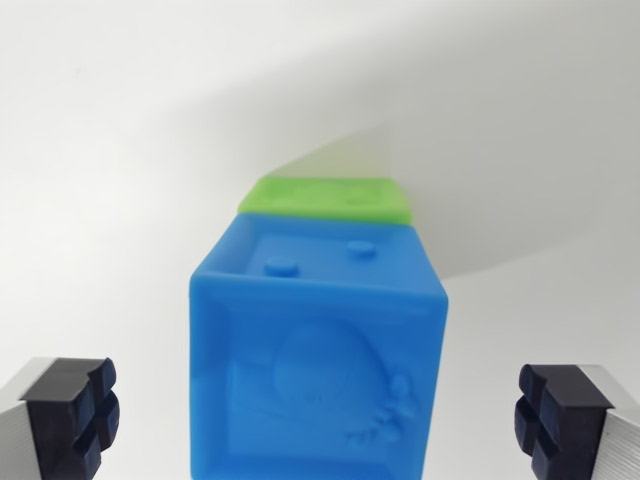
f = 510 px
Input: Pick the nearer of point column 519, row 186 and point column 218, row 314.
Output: point column 218, row 314
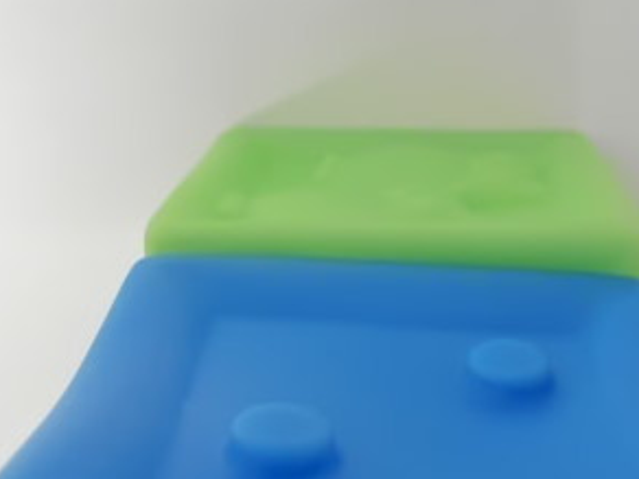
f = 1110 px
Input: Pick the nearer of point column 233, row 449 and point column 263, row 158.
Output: point column 233, row 449
